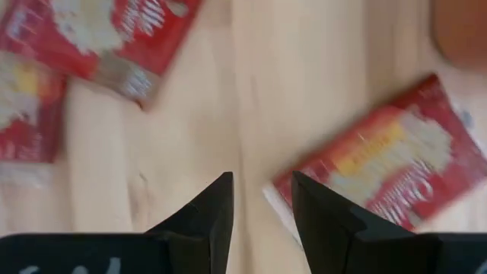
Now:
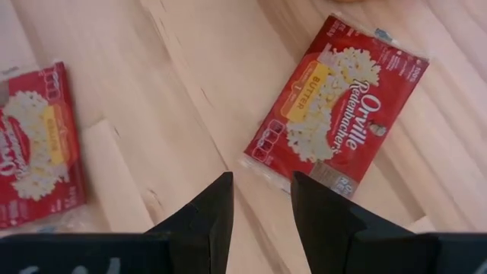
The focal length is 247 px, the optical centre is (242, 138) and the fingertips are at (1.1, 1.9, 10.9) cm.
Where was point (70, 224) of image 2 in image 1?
[19, 182]
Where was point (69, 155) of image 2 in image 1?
[48, 91]
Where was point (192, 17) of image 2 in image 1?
out of view
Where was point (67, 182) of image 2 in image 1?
[32, 125]
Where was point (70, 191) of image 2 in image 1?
[33, 139]
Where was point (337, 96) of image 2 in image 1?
[396, 167]
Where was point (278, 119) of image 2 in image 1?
[325, 162]
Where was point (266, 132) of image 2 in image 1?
[305, 171]
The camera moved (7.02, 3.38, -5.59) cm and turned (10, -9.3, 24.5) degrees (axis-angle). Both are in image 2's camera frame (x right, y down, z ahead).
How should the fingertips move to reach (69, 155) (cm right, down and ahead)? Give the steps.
Match in image 1: (48, 91)
Lens distortion: small
Corrected for the turn = (48, 91) rotated by (-10, 9.3, -24.5) degrees = (110, 204)
Parallax in y = 204 − 155 = 49 px
Pixels from centre = 204 − 138 = 66 px
Depth = (focal length × move down − pixels from centre × move ahead) / parallax = (247 × 3.38 − 66 × (-5.59)) / 49 = (834.86 − (-368.94)) / 49 = 1203.8 / 49 = 24.6 cm
Right of the camera = (x − centre x) × depth / focal length = (69 − 242) × 24.6 / 247 = -17.2 cm
Down from the camera = (y − centre y) × depth / focal length = (155 − 138) × 24.6 / 247 = 1.7 cm
From the fingertips = (right, down, depth) − fingertips = (-17.2, 1.7, 24.6) − (1.1, 1.9, 10.9) = (-18.3, -0.2, 13.7) cm
Between the fingers? no
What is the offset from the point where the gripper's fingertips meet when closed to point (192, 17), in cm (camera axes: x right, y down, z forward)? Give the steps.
Match in image 1: out of view, so can't triangulate
Depth by eye ≈ 26.8 cm
Right of the camera ≈ -5.5 cm
Down from the camera ≈ -13.3 cm
From the fingertips = (right, down, depth) − fingertips = (-5.5, -13.3, 26.8) − (1.1, 1.9, 10.9) = (-6.6, -15.2, 15.9) cm
Between the fingers? no
